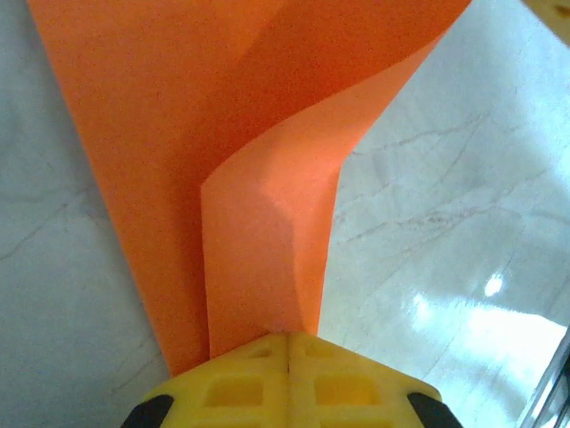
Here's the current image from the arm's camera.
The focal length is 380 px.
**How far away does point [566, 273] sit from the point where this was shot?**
It's 21 centimetres away.

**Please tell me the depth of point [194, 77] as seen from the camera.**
The depth is 7 centimetres.

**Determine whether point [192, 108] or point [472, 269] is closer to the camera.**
Point [192, 108] is nearer the lens.

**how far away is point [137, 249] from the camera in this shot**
Close to 7 centimetres.

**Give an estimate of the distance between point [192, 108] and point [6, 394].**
It's about 6 centimetres.

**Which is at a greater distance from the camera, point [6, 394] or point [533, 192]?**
Point [533, 192], by depth.

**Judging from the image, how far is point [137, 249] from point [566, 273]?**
About 24 centimetres, straight-line.

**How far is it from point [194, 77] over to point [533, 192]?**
Estimated: 17 centimetres.

